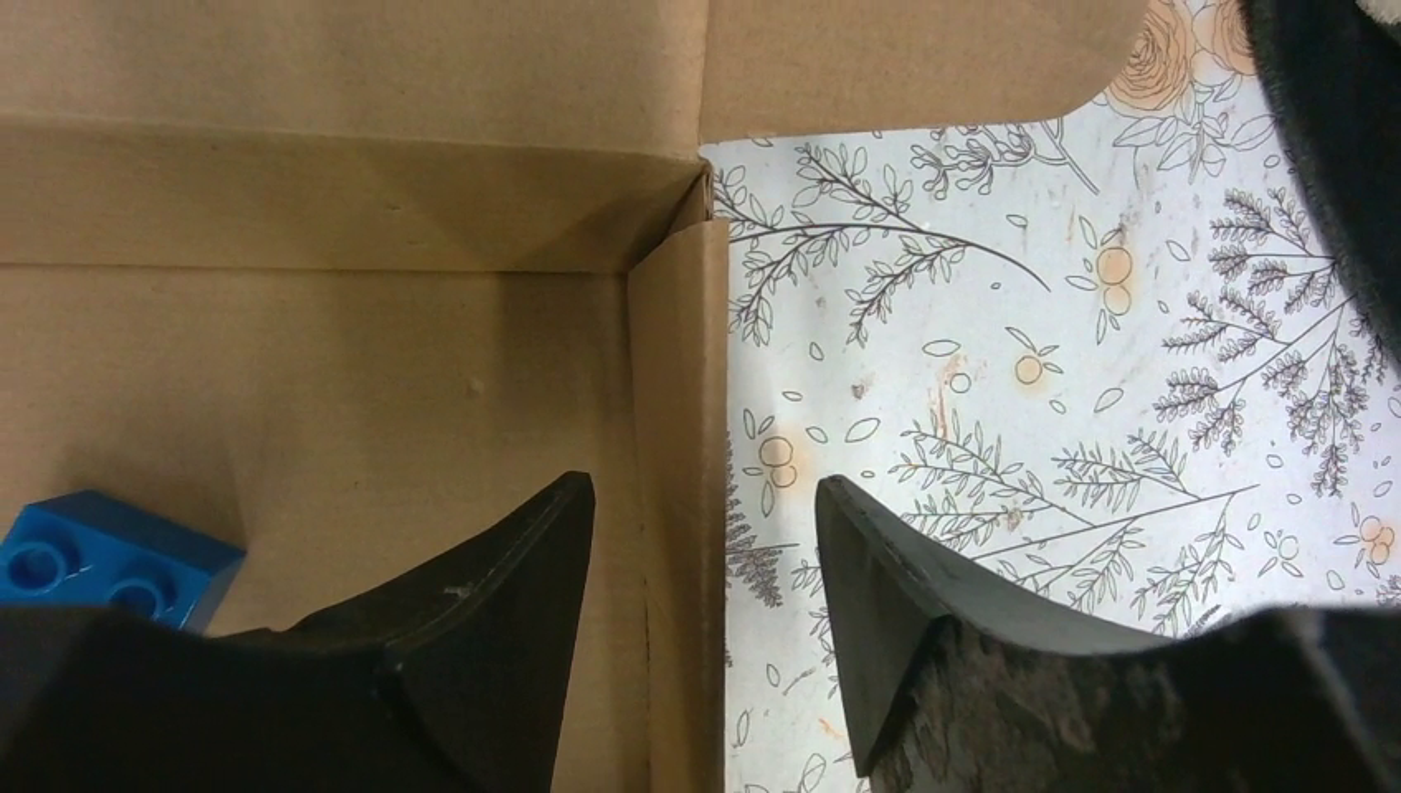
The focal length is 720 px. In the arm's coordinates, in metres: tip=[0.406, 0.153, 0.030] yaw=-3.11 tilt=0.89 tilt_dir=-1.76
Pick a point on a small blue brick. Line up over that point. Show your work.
Small blue brick: pixel (94, 552)
Going straight down, the gripper lands at: (677, 478)
Error right in the image ≈ -0.110 m
Error up in the image ≈ -0.008 m
Image right, in the arm's axes = (cos(yaw), sin(yaw)) = (cos(-3.11), sin(-3.11)) = (-1.000, -0.032)
Image up, in the arm's axes = (-sin(yaw), cos(yaw)) = (0.032, -1.000)
Move = error right * image right + error up * image up = -0.110 * (-1.000, -0.032) + (-0.008) * (0.032, -1.000) = (0.110, 0.012) m
Goal = tip + move = (0.406, 0.153) + (0.110, 0.012) = (0.516, 0.165) m
Length of the move = sqrt(0.110^2 + 0.012^2) = 0.111 m
Lined up before the move (within 0.02 m)? 0.111 >= 0.02, so no
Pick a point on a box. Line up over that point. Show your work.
Box: pixel (362, 238)
Going straight down, the gripper lands at: (677, 478)
Error right in the image ≈ -0.065 m
Error up in the image ≈ 0.050 m
Image right, in the arm's axes = (cos(yaw), sin(yaw)) = (cos(-3.11), sin(-3.11)) = (-1.000, -0.032)
Image up, in the arm's axes = (-sin(yaw), cos(yaw)) = (0.032, -1.000)
Move = error right * image right + error up * image up = -0.065 * (-1.000, -0.032) + 0.050 * (0.032, -1.000) = (0.067, -0.048) m
Goal = tip + move = (0.406, 0.153) + (0.067, -0.048) = (0.473, 0.105) m
Length of the move = sqrt(0.067^2 + (-0.048)^2) = 0.082 m
Lined up before the move (within 0.02 m)? 0.082 >= 0.02, so no
